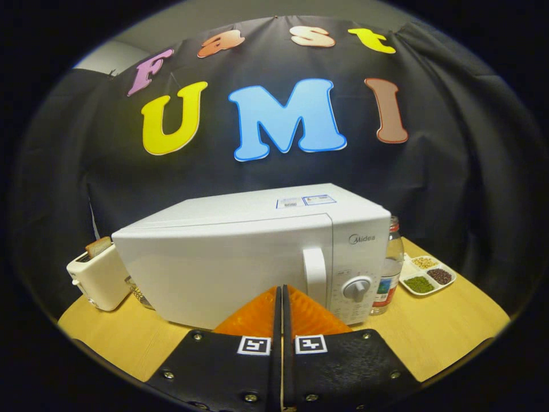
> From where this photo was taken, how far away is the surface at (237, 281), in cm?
20.1 cm
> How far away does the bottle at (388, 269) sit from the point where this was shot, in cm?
22.5 cm
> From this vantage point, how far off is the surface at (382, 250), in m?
0.184 m
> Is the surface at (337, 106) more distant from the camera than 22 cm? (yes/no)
yes
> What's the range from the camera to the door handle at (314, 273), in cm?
16.8 cm
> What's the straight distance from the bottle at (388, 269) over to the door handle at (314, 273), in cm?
14.4 cm
